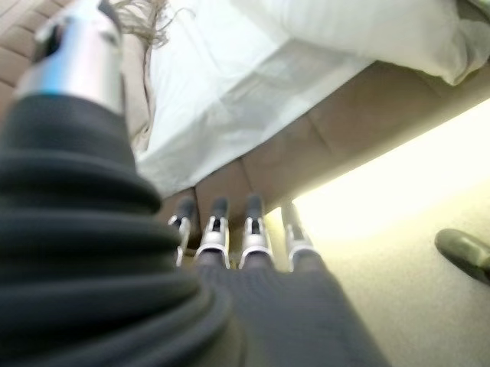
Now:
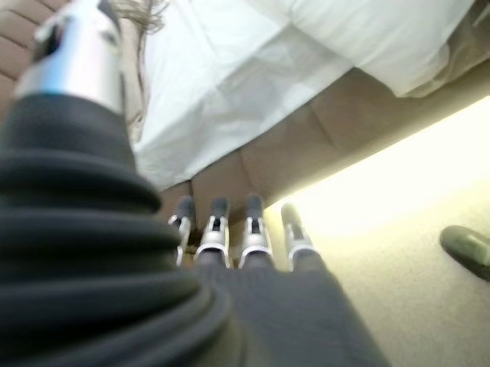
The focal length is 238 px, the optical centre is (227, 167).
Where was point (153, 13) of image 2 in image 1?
[157, 28]
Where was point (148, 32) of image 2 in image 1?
[153, 47]
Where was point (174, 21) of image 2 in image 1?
[178, 37]
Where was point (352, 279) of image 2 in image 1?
[352, 282]
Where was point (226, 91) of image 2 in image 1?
[228, 103]
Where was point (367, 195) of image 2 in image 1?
[364, 200]
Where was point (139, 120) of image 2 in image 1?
[146, 130]
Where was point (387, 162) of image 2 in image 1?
[382, 168]
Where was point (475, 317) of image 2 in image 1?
[470, 316]
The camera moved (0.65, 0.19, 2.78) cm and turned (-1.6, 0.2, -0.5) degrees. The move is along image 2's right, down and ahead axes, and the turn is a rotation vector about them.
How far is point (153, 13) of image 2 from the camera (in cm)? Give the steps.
Match in image 1: (157, 28)
Lens distortion: too large to triangulate
Depth by eye ~ 92.6 cm
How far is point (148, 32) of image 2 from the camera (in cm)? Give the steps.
Match in image 1: (153, 47)
Lens distortion: small
Corrected for the turn = (153, 47) rotated by (1.6, -0.2, 0.5) degrees = (152, 38)
Disparity in y = 38 - 32 = 6 px, too small to triangulate
Depth by eye ~ 89.7 cm
